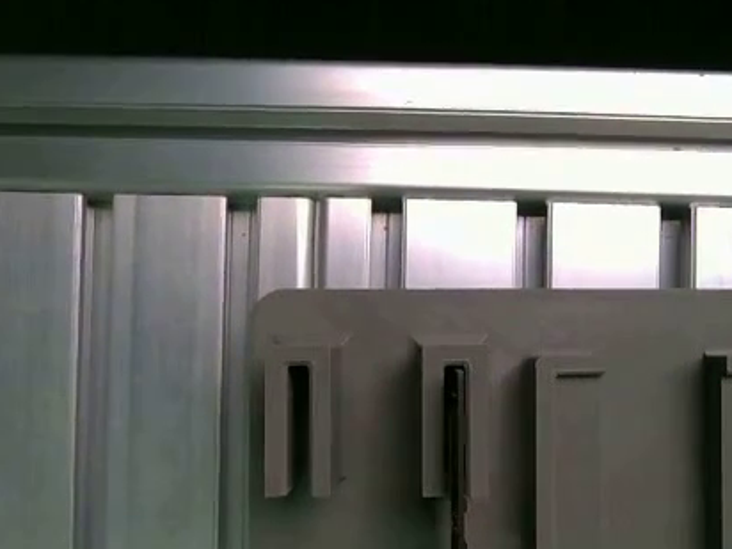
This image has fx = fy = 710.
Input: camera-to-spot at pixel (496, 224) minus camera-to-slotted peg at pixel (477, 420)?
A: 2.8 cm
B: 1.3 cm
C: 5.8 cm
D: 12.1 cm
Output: A
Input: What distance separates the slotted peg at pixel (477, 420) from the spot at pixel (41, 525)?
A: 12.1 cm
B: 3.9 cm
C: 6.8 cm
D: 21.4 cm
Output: A
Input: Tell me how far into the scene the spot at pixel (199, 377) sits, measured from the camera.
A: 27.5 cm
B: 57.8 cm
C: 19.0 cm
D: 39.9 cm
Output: C
